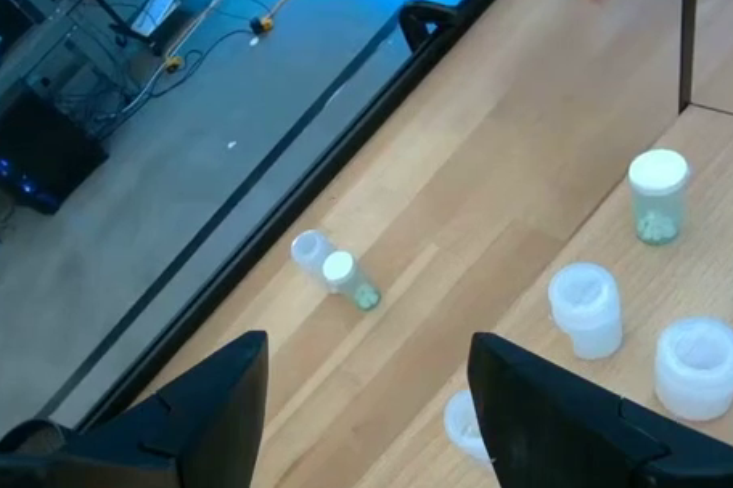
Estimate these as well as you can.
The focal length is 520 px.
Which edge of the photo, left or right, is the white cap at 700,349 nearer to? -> right
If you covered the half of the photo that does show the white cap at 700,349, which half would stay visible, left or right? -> left
